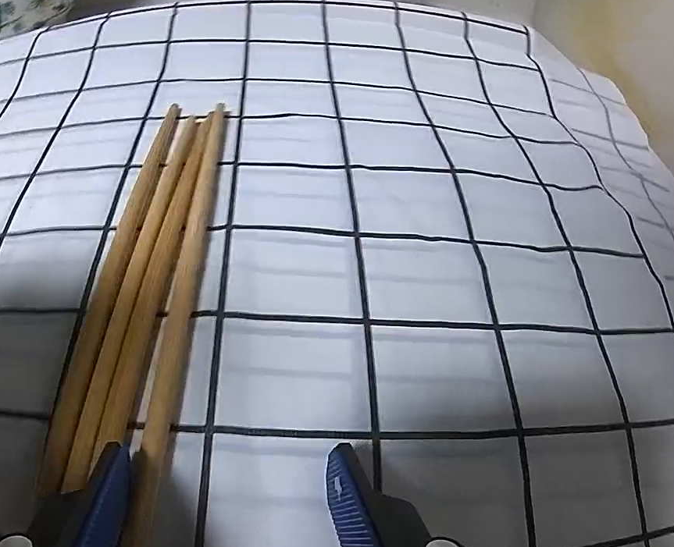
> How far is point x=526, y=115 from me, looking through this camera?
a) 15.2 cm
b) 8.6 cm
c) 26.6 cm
c
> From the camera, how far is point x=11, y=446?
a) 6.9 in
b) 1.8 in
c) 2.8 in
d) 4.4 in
d
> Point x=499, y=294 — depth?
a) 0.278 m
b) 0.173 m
b
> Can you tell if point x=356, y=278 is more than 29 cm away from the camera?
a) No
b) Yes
a
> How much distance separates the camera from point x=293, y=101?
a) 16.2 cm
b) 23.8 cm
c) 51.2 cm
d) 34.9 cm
b
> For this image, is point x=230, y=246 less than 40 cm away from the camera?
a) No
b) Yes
b
